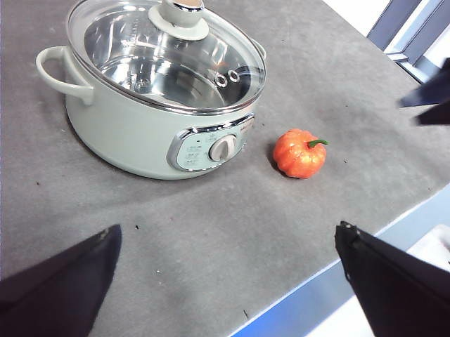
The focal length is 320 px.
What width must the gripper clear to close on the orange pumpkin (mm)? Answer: 80
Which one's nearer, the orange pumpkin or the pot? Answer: pot
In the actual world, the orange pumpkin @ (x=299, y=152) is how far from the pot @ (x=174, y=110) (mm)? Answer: 230
